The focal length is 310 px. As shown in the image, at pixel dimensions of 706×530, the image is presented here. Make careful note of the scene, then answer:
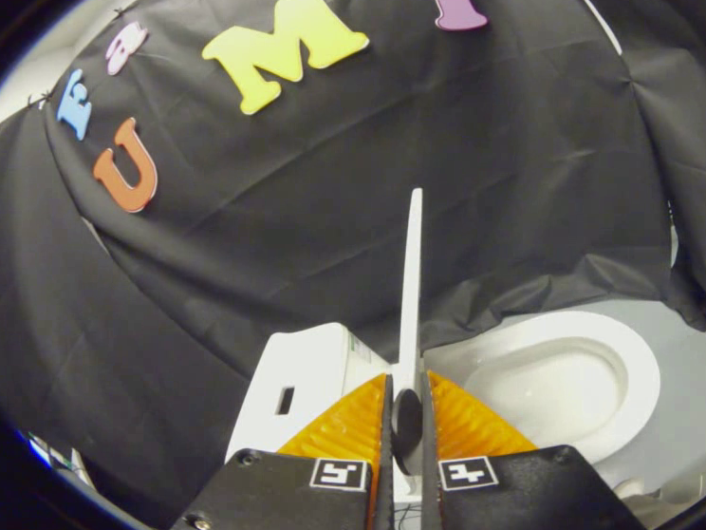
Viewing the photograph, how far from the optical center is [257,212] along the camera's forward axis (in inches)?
36.79

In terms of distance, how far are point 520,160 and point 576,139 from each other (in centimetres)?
20.9

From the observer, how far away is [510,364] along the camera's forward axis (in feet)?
1.68

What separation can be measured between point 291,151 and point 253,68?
1.034 ft

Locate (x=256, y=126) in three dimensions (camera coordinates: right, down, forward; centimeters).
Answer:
(-29.2, -43.8, 75.4)

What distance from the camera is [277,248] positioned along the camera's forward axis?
1.03 meters

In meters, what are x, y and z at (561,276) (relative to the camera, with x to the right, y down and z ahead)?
(0.836, 0.063, 1.032)

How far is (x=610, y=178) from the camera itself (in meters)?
0.67

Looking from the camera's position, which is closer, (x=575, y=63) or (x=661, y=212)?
(x=575, y=63)

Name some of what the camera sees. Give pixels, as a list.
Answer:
- toilet lid [413, 290]

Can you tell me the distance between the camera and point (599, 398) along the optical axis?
0.38 metres

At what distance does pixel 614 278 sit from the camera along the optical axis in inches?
34.41

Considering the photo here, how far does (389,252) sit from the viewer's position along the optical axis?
103.2cm

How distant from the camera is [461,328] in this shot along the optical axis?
1291mm

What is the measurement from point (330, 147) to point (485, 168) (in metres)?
0.47

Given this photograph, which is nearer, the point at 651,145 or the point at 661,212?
the point at 651,145

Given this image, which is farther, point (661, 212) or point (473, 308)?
point (473, 308)

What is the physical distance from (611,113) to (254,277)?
4.463 ft
